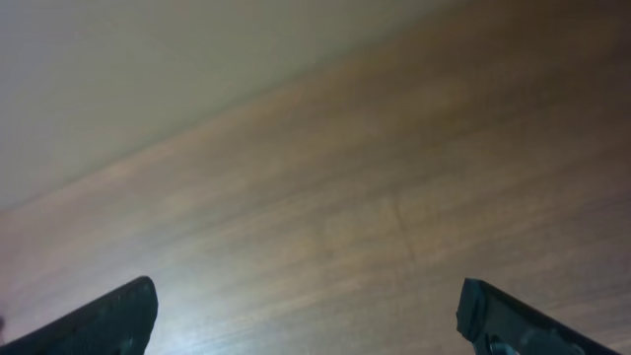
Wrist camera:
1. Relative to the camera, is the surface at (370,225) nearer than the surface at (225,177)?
yep
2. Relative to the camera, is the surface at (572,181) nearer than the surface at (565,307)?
nope
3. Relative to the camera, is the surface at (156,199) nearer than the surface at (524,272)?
nope
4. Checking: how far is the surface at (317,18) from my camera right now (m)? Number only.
0.514
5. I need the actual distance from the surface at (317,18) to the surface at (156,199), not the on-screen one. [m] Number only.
0.409
